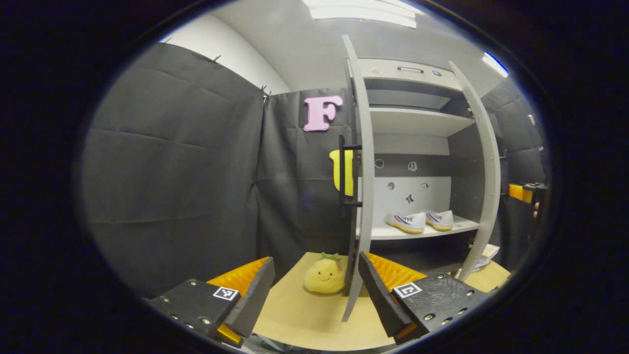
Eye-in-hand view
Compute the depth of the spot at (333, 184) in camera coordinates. Approximately 103.1 centimetres.
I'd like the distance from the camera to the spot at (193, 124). Its depth is about 60.1 centimetres.
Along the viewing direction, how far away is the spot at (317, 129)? Roughly 110.3 centimetres from the viewpoint.
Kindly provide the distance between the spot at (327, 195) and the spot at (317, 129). About 54.9 centimetres.
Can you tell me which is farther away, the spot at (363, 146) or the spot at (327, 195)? The spot at (327, 195) is the farther one.
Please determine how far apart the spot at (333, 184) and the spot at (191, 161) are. Best guess: 86.4 centimetres.
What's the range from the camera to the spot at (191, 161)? 61.4 centimetres, roughly.
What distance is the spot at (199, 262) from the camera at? Looks like 57.1 centimetres.
